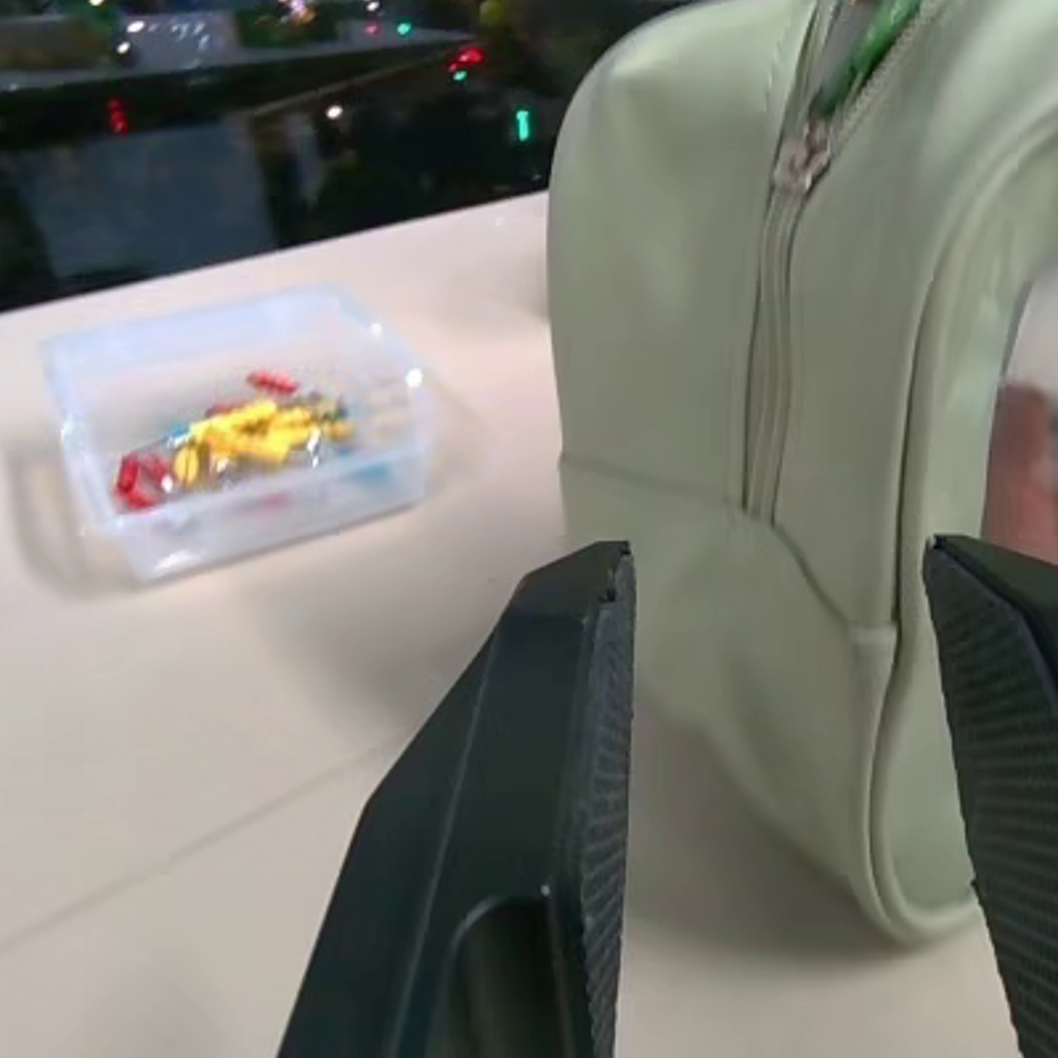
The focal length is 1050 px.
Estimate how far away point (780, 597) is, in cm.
18.4
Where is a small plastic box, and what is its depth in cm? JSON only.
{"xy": [133, 380], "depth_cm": 42.6}
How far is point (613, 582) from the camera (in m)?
0.087
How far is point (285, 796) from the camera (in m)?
0.243
